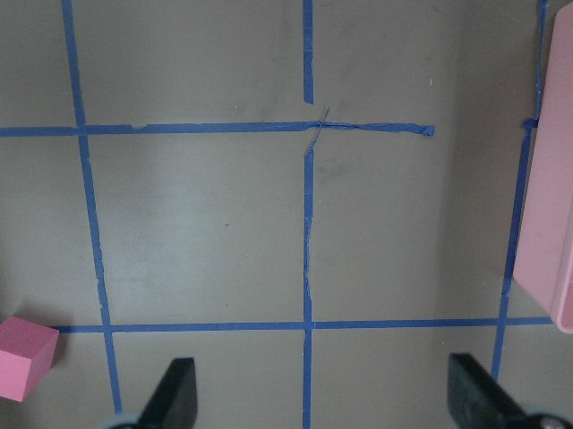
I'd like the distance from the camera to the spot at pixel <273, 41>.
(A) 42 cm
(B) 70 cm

A

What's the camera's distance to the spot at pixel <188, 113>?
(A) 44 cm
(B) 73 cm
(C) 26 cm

A

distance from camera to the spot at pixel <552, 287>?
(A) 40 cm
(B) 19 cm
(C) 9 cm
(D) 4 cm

A

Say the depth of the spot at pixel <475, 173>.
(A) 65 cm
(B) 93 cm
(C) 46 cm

C

